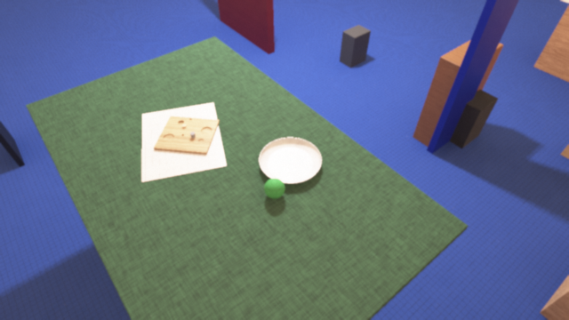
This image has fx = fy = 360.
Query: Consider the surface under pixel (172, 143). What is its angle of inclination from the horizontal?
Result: roughly 4 degrees
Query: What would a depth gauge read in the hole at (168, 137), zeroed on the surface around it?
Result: roughly 0.5 centimeters
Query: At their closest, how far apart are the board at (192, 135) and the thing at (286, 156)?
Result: roughly 19.7 centimeters
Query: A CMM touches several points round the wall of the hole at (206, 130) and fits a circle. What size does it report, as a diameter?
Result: roughly 4.3 centimeters
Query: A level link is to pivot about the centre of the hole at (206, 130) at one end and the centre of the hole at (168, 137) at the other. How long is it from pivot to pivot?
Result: roughly 14.2 centimeters
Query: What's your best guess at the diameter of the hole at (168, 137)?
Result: roughly 4.1 centimeters
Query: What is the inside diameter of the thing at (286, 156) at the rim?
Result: roughly 21.6 centimeters
